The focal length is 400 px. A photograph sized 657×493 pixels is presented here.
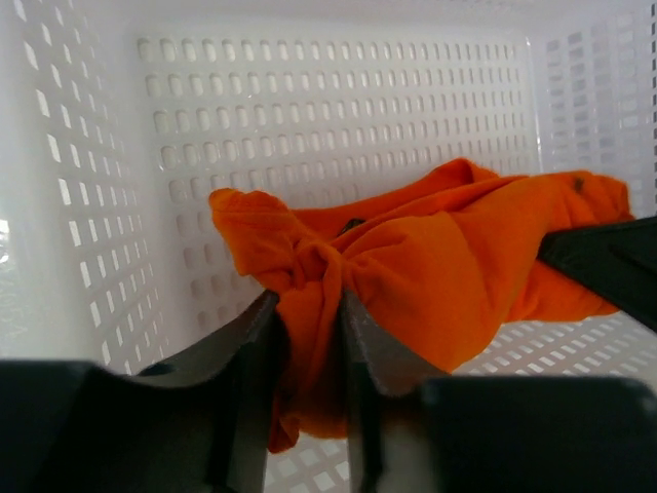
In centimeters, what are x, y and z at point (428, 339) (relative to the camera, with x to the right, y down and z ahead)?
(4.1, 3.6, 16.0)

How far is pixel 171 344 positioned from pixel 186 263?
39 mm

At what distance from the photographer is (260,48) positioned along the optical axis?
0.665ft

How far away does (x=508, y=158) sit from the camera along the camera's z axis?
289 mm

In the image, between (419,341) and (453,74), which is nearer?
(419,341)

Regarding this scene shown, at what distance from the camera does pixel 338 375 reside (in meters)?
0.129

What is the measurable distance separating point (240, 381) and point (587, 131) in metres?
0.304

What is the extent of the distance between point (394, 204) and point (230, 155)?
92 millimetres

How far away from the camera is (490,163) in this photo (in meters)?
0.281

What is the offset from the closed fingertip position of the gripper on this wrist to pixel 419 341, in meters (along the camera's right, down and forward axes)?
(0.042, 0.019, 0.009)

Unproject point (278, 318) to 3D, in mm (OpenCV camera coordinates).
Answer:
(-15, 22, 128)

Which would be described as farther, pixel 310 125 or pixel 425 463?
pixel 310 125

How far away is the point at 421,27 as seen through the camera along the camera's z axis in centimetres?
24.7

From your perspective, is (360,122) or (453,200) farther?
(360,122)

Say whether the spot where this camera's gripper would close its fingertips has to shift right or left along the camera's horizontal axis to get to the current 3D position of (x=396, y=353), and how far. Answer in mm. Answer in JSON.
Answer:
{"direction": "right", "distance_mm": 21}

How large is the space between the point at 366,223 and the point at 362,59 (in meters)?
0.103

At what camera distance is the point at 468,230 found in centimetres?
18.8

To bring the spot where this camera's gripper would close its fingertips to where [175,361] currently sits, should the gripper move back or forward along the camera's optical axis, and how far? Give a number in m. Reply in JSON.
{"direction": "back", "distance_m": 0.068}

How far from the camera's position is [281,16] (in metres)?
0.207

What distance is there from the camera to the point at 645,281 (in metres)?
0.185

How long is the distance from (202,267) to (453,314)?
0.388 feet

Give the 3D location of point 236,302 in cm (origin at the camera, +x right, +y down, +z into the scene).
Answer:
(-4.6, 2.7, 20.5)

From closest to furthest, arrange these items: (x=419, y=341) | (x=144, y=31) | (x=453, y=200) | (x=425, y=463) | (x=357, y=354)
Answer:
1. (x=425, y=463)
2. (x=357, y=354)
3. (x=419, y=341)
4. (x=144, y=31)
5. (x=453, y=200)

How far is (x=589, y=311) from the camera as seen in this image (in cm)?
20.7

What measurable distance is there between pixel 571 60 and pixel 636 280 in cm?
17.4

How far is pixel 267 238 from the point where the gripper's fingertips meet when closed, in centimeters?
2.7

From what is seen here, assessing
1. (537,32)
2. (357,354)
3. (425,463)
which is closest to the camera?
(425,463)
